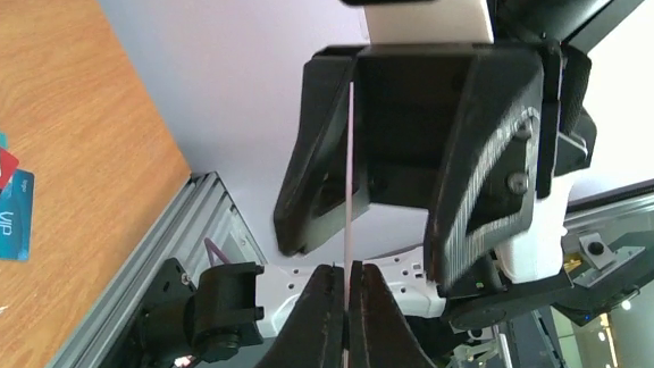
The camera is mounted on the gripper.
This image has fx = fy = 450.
(1) Where is the blue VIP card near (7, 218) left-right relative to the gripper fingers, and how far, in m?
Solution: left by 0.302 m
